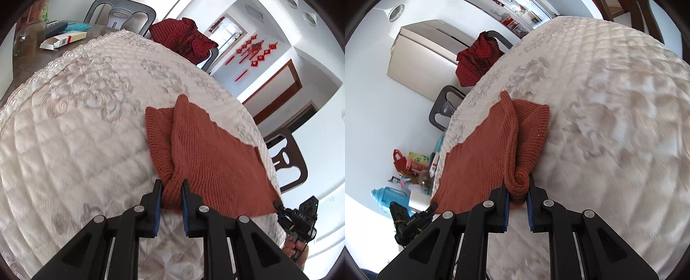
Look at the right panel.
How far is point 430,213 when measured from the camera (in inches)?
10.40

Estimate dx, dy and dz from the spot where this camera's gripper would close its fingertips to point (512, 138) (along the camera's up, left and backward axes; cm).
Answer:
(4.3, 0.6, -0.5)

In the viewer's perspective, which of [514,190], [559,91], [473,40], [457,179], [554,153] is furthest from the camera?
[473,40]

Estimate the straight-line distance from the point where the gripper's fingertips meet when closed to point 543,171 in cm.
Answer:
2.8

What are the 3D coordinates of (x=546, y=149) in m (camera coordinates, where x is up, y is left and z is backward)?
(-0.006, -0.033, -0.143)

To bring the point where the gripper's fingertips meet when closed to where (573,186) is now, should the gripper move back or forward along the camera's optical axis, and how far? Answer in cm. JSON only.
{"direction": "back", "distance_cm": 2.5}

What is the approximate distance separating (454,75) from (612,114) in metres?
1.302

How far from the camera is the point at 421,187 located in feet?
1.879

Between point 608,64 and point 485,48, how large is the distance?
0.824 m

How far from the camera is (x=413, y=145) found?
88.4cm

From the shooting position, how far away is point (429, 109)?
1141 mm

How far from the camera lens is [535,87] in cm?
21.0

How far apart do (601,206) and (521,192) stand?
0.210ft

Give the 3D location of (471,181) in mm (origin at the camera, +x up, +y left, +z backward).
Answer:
(-54, 66, -181)

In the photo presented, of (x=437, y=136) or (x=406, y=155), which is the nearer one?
(x=406, y=155)

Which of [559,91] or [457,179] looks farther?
[457,179]

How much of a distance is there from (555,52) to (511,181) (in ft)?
0.846

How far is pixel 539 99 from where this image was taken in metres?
0.188

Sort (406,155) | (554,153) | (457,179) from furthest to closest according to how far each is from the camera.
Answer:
(406,155), (457,179), (554,153)

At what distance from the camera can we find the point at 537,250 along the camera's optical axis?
9.6 centimetres

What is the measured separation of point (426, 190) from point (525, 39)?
0.893m

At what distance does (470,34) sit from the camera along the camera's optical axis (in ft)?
4.287

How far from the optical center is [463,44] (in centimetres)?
107.1

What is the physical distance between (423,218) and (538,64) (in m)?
0.463

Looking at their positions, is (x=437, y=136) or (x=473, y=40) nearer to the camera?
(x=437, y=136)

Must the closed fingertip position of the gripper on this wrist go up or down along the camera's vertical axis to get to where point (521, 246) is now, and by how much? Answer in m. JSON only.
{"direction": "down", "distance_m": 0.071}

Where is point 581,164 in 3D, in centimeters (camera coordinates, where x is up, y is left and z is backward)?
(-1.7, -5.7, -10.7)
